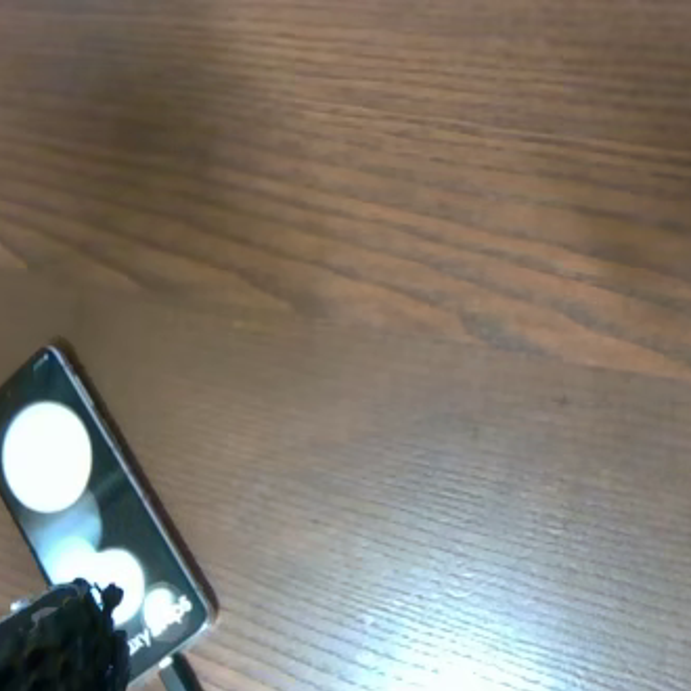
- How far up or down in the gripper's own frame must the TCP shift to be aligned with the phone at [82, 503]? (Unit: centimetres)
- 12.4 cm down
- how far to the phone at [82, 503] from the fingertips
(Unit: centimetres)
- 29.0 cm
